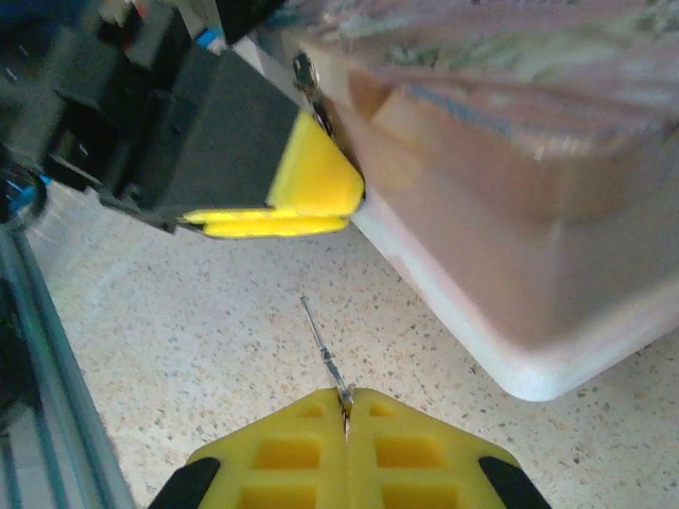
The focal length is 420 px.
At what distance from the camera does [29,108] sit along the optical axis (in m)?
0.115

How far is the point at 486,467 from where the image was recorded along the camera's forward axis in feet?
0.200

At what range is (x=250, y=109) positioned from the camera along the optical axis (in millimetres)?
139

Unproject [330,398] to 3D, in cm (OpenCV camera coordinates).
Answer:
(-0.2, 2.9, 8.6)

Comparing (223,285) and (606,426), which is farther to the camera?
(223,285)

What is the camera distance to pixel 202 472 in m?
0.060

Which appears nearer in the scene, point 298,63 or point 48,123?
point 48,123

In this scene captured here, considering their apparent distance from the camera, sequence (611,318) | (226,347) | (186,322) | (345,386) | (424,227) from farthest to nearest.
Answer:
(186,322) > (226,347) > (345,386) > (424,227) > (611,318)

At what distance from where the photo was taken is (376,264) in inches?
10.27

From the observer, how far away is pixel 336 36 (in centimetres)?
15.1

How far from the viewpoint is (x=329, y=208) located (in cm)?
15.2

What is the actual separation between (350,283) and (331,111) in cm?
12.6

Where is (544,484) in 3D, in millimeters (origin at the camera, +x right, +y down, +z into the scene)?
(82, 91, 165)

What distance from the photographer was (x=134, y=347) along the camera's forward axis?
30.6 centimetres

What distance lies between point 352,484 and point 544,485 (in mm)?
147

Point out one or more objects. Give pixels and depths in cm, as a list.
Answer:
- key [320,344]: 24.4 cm

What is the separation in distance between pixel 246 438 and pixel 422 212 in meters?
0.082

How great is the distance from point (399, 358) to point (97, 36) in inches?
7.32
